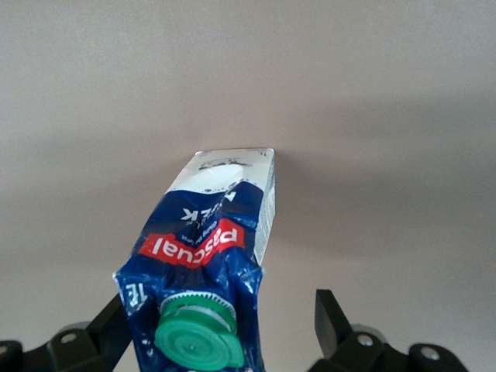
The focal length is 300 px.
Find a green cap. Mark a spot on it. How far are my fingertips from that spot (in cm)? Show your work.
Where the fingertips would meet: at (230, 296), depth ≈ 16.4 cm
Green cap: at (195, 333), depth ≈ 10.9 cm
Ahead = object depth − fingertip depth = 10.9 − 16.4 = -5.5 cm
Right of the fingertips ≈ -0.9 cm
Down from the fingertips ≈ -0.6 cm
Straight-line distance = √(ahead² + right² + down²) = √((-5.5)² + (-0.9)² + (-0.6)²) = 5.6 cm
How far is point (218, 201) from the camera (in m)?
0.172
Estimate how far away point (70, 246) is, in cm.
34.1
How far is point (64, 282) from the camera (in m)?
0.362
